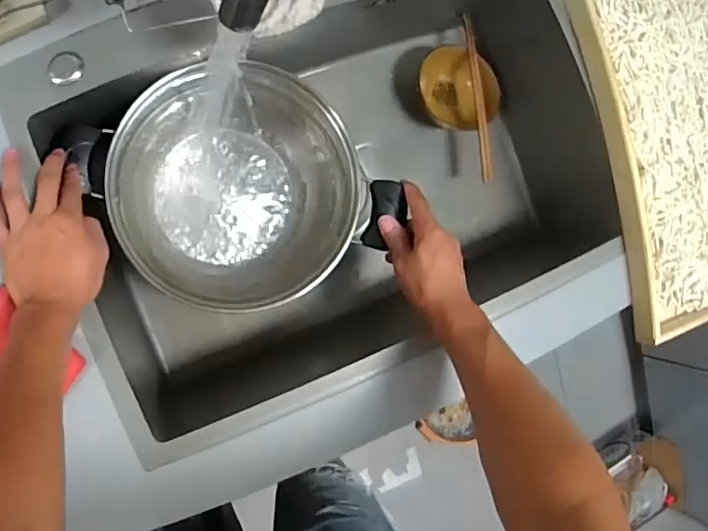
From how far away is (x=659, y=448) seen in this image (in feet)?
4.929

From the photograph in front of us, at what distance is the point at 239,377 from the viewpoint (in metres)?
0.727

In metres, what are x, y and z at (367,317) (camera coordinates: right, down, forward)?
(0.019, 0.069, 0.758)

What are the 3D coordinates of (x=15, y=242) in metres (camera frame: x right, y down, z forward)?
(-0.307, -0.025, 0.458)

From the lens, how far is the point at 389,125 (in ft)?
2.658

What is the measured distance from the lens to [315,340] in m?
0.750

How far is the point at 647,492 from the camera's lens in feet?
4.593

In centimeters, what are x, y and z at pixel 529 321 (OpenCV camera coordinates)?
(21.0, 6.2, 65.3)

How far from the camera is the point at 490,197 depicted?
2.702ft

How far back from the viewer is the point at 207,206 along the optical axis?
0.731 meters

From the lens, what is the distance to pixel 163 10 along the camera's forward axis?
52.3cm

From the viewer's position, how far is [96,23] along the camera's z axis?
0.504 metres

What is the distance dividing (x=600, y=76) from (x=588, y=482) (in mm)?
481
